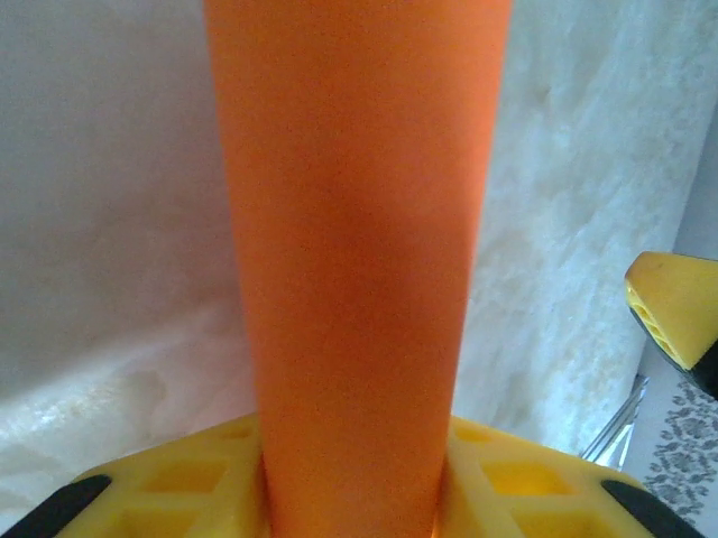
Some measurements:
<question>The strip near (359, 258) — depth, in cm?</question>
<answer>Roughly 5.3 cm.</answer>
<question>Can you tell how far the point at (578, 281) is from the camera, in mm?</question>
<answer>About 312 mm from the camera.</answer>
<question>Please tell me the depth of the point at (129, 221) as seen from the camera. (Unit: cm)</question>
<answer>I'd estimate 9.8 cm.</answer>
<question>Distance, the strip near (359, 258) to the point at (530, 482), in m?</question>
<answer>Estimated: 0.049 m.</answer>
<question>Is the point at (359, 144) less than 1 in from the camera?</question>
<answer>no</answer>
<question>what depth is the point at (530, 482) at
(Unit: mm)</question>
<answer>The point at (530, 482) sits about 71 mm away.</answer>
